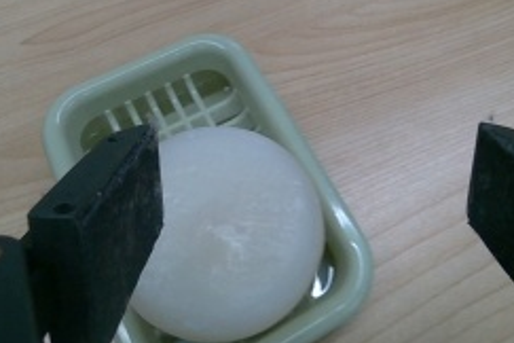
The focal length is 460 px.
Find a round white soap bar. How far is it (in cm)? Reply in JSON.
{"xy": [229, 240], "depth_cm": 13.0}
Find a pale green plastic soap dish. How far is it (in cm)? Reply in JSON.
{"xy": [350, 240], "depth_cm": 15.2}
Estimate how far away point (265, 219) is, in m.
0.133
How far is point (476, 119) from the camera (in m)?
0.210
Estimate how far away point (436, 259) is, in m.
0.182
